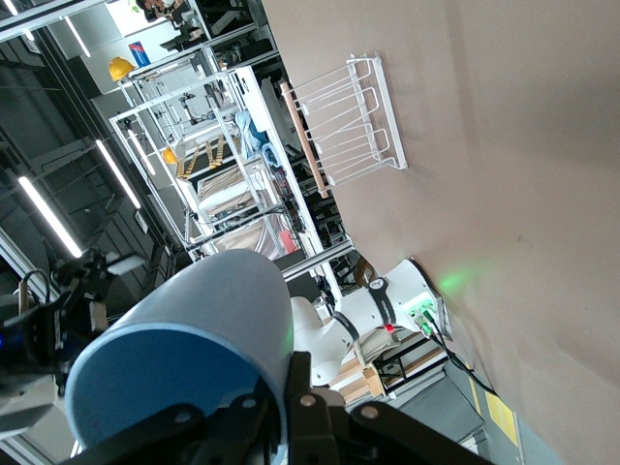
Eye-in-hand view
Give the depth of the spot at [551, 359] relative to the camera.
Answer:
60.4 cm
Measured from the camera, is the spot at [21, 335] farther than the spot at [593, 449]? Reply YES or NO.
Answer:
NO
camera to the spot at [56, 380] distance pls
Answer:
43.1 cm
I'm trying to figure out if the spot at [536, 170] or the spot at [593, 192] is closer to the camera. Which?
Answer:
the spot at [593, 192]
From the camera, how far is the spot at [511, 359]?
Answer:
73.7 cm
